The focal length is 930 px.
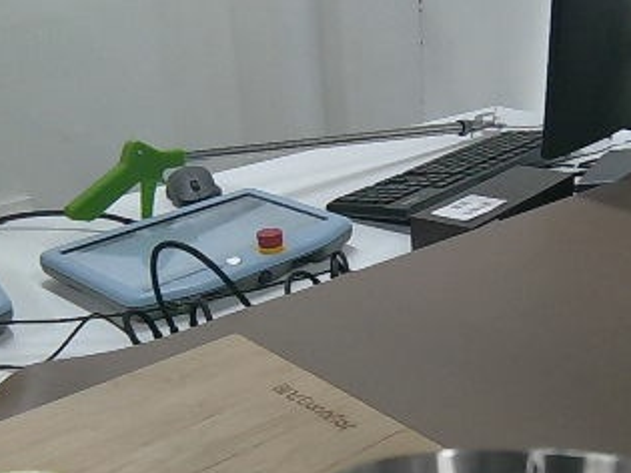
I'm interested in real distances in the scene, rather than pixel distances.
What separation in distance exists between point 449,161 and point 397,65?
119.8cm

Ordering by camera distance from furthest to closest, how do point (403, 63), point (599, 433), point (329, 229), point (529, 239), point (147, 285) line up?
1. point (403, 63)
2. point (329, 229)
3. point (147, 285)
4. point (529, 239)
5. point (599, 433)

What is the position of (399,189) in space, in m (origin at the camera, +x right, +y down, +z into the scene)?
(0.112, -0.062, 1.241)

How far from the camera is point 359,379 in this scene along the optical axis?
592 millimetres

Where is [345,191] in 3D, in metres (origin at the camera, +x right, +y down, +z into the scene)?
(0.043, -0.062, 1.310)

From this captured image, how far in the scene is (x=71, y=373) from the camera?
2.044 ft

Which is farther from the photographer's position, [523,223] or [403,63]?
[403,63]

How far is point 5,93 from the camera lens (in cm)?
256.0

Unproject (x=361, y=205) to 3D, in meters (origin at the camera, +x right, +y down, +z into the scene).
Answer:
(0.059, -0.039, 1.190)

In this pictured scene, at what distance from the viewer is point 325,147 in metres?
1.537

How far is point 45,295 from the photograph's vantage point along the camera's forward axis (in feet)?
3.429

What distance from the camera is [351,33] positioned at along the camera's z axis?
2.593 m

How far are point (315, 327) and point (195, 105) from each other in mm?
2290

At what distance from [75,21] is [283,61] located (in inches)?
21.94

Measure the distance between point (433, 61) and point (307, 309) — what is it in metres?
1.844

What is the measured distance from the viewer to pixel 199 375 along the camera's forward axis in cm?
58.1

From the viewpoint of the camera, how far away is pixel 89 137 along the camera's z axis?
2719 millimetres

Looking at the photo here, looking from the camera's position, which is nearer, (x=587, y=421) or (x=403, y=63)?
(x=587, y=421)

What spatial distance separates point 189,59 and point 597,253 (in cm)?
222.9

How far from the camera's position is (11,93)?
2566mm

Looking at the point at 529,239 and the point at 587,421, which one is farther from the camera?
the point at 529,239

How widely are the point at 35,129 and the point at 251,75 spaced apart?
2.149 feet

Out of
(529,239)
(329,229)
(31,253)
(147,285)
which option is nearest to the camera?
(529,239)
